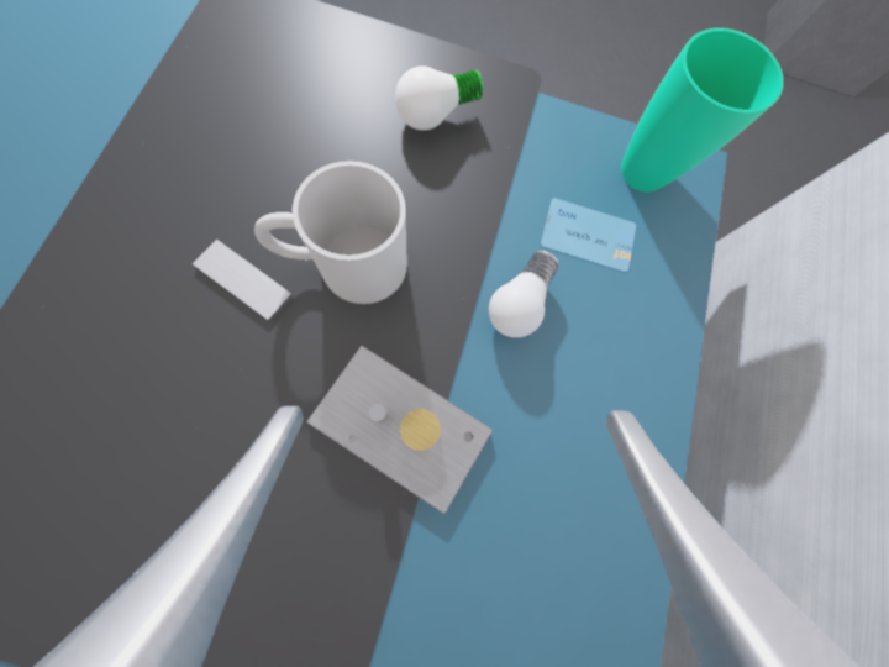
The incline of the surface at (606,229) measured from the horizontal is 0 degrees.
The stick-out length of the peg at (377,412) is 40 millimeters.
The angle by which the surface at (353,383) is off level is 0 degrees.
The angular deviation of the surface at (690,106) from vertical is 1 degree.
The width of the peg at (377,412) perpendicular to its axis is 12 millimeters.
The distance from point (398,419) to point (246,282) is 172 millimeters.
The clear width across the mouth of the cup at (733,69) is 73 millimeters.
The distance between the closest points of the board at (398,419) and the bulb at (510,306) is 71 millimeters.
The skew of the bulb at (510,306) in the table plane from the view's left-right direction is 58 degrees.
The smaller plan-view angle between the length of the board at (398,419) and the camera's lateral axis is 32 degrees.
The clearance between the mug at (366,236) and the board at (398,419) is 39 millimeters.
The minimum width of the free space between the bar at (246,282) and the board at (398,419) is 76 millimeters.
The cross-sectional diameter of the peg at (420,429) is 30 millimeters.
